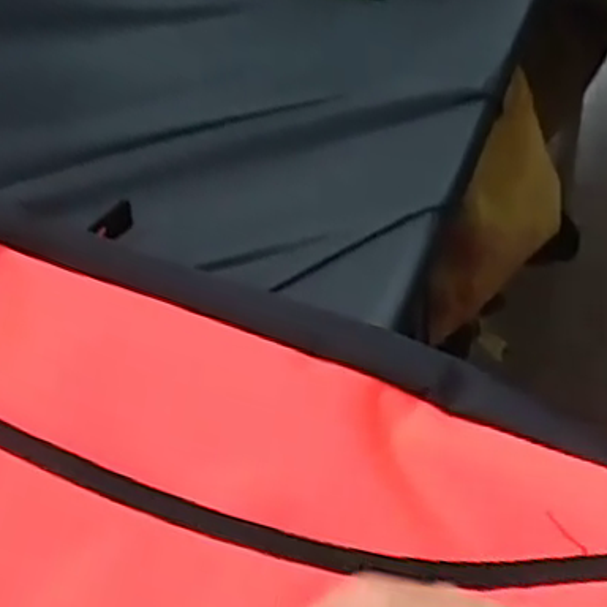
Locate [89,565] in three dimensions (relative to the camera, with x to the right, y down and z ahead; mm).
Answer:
(-63, 78, 307)

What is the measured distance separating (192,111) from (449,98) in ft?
0.463

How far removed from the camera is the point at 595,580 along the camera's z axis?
12.54 inches

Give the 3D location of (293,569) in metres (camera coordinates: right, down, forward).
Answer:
(-0.003, 0.083, 0.319)

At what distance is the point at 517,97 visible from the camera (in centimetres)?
76.4

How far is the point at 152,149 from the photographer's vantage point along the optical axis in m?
0.486

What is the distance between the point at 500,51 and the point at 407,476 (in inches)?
10.98

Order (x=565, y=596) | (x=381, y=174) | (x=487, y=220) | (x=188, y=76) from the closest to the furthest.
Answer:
(x=565, y=596) < (x=381, y=174) < (x=188, y=76) < (x=487, y=220)

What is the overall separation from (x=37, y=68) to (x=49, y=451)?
301 millimetres

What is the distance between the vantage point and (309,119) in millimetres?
503

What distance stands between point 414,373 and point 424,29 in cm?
26.0

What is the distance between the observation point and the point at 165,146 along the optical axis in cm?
48.8

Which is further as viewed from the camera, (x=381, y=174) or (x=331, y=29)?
(x=331, y=29)

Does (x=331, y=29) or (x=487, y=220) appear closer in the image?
(x=331, y=29)

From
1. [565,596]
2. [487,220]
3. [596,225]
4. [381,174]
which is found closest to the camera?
[565,596]

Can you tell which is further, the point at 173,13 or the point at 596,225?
the point at 596,225

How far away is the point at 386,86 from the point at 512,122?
27.7 centimetres

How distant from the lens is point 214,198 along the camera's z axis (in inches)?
18.47

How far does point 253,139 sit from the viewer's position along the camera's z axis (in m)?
0.490

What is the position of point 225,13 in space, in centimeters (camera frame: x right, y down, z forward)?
(-4.5, -16.8, 59.3)

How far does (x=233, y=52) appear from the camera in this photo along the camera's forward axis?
0.571 m

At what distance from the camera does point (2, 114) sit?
55.5 cm

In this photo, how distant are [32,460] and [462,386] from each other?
0.503 ft
